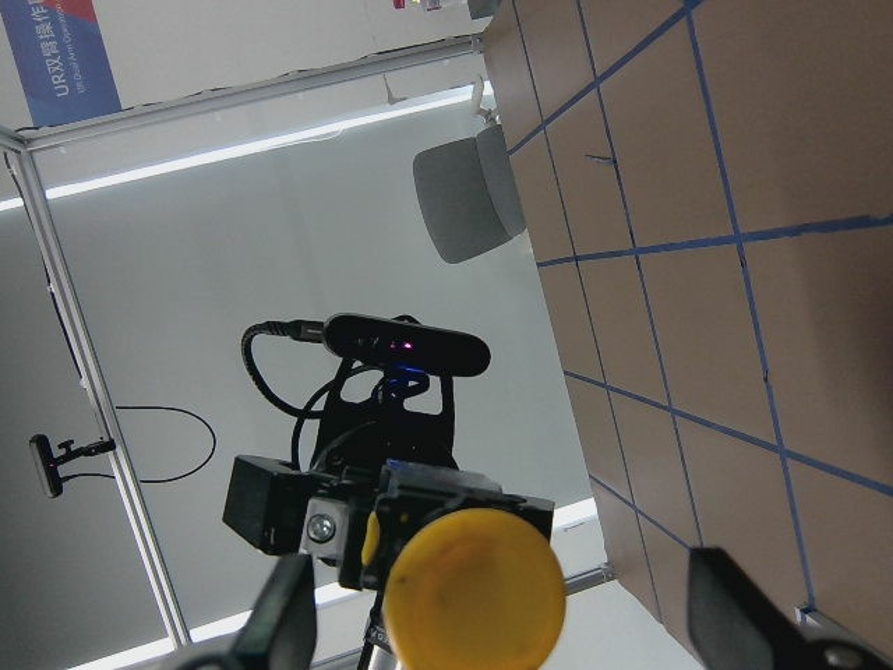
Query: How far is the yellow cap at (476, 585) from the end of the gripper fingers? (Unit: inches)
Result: 0.9
